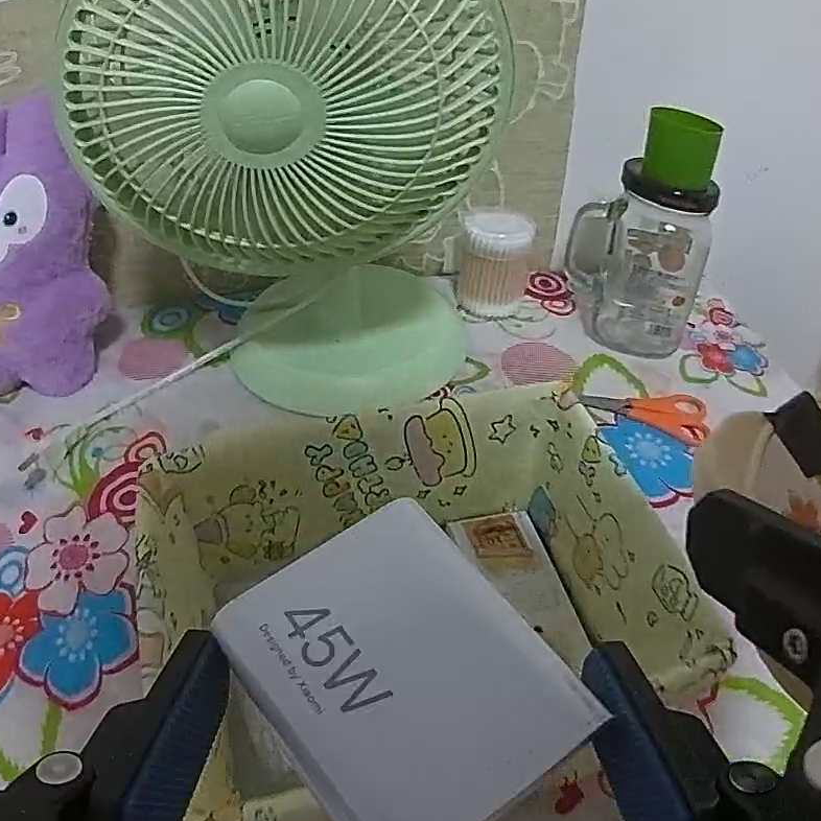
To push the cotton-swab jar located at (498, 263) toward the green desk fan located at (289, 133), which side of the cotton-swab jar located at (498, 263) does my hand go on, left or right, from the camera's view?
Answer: right
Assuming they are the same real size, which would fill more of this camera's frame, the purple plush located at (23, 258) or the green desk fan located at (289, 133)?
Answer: the green desk fan
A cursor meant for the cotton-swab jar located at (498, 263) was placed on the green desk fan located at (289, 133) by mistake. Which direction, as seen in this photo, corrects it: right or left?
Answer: right
